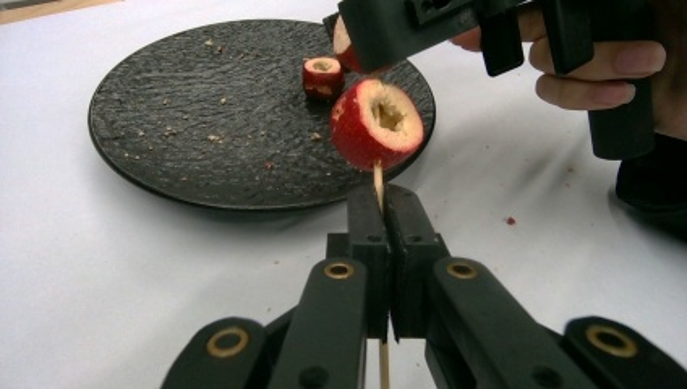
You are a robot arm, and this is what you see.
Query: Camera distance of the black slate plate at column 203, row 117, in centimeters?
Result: 21.8
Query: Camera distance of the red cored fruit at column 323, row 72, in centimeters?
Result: 23.1
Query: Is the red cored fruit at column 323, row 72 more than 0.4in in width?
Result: yes
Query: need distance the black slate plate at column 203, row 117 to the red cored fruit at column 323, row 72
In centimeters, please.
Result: 8.2
